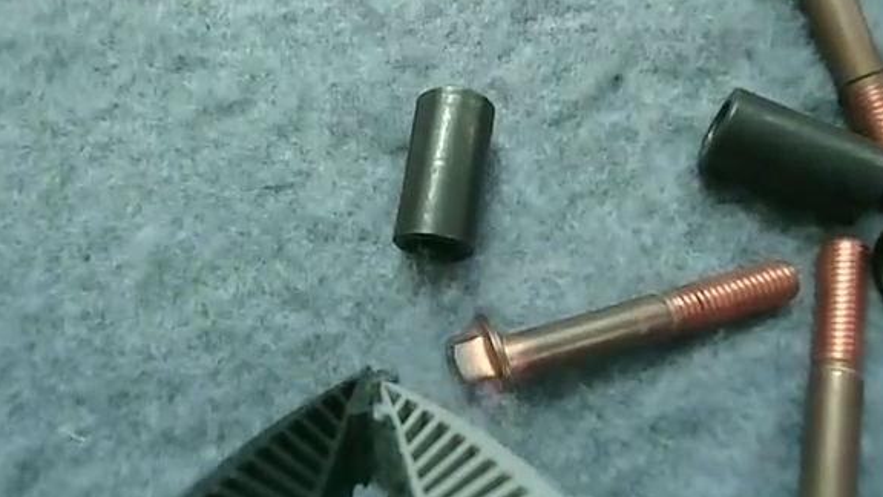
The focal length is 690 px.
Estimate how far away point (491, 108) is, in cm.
15.1
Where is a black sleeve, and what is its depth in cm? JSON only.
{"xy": [445, 169], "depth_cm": 14.5}
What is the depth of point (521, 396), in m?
0.146
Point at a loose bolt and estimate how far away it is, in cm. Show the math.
Pixel: (621, 325)
Edges: (452, 358), (797, 291)
Size in the image = sqrt((797 - 452)^2 + (358 - 291)^2) = 351 px
True size ≈ 7.4 cm
Depth = focal length * true size / size in the image = 690 * 7.4 / 351 = 14.5 cm
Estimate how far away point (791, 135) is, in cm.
14.2
